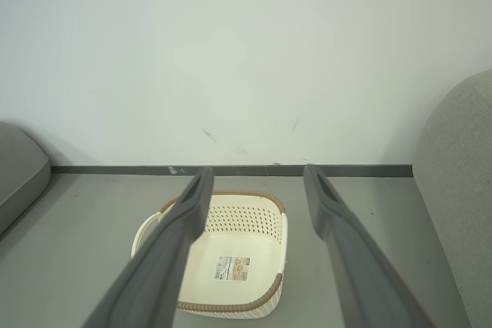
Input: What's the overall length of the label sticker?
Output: 0.078 meters
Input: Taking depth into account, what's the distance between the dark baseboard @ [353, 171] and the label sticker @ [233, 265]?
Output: 0.396 meters
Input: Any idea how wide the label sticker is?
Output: 0.051 meters
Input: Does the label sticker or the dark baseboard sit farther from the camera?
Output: the dark baseboard
